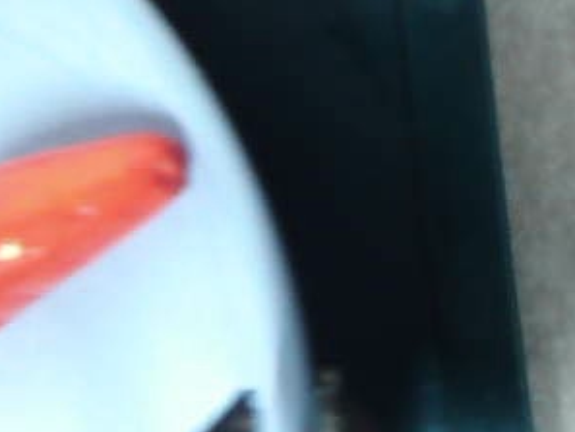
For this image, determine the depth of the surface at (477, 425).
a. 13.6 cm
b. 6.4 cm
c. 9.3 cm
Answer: a
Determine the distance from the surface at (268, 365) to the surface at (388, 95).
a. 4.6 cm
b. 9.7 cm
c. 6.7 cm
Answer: a
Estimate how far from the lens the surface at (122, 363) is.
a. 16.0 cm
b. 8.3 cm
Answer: a
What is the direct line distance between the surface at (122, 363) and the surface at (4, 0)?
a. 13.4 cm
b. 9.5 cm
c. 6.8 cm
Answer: c
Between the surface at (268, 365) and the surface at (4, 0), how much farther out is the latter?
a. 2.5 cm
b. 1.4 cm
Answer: a
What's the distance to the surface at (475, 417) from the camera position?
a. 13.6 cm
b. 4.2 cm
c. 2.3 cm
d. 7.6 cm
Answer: a
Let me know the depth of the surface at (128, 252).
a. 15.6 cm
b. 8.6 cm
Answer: a
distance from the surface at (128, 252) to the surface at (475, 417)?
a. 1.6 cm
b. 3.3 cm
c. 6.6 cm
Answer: c
